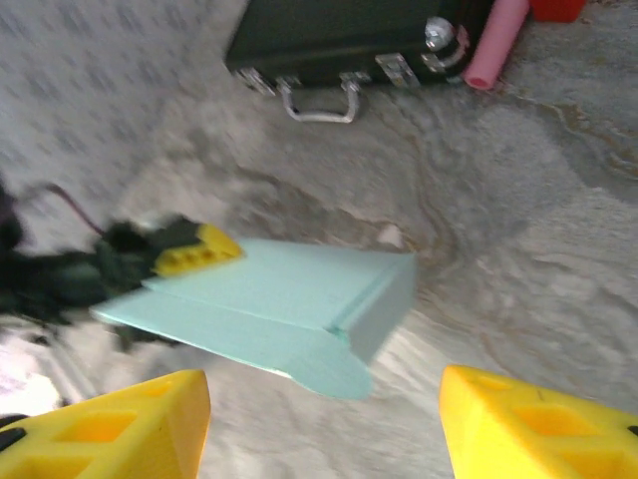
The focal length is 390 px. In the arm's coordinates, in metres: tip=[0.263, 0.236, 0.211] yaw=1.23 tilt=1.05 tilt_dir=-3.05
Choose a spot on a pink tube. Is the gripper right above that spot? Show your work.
Pink tube: at (505, 22)
Where the gripper would land: (515, 411)
Gap right in the image ≈ 0.062 m, after correcting for the viewing angle (in raw pixels, the point is left of the landing spot)
Gap up in the image ≈ 0.268 m
Image right, in the arm's axes = (cos(yaw), sin(yaw)) = (cos(1.23), sin(1.23)) = (0.334, 0.942)
Image up, in the arm's axes = (-sin(yaw), cos(yaw)) = (-0.942, 0.334)
Move = gap right × image right + gap up × image up = 0.062 × (0.334, 0.942) + 0.268 × (-0.942, 0.334) = (-0.232, 0.148) m
Goal = tip + move = (0.263, 0.236) + (-0.232, 0.148) = (0.031, 0.384) m
Length of the move = √((-0.232)² + 0.148²) = 0.275 m
Lined up (within 0.02 m)? 0.275 ≥ 0.02, so no
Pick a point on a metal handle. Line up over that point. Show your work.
Metal handle: at (320, 117)
Where the gripper would land: (515, 411)
Gap right in the image ≈ -0.124 m
Gap up in the image ≈ 0.289 m
Image right, in the arm's axes = (cos(yaw), sin(yaw)) = (cos(1.23), sin(1.23)) = (0.334, 0.942)
Image up, in the arm's axes = (-sin(yaw), cos(yaw)) = (-0.942, 0.334)
Move = gap right × image right + gap up × image up = -0.124 × (0.334, 0.942) + 0.289 × (-0.942, 0.334) = (-0.314, -0.020) m
Goal = tip + move = (0.263, 0.236) + (-0.314, -0.020) = (-0.051, 0.216) m
Length of the move = √((-0.314)² + (-0.020)²) = 0.315 m
Lined up before the move (within 0.02 m)? 0.315 ≥ 0.02, so no
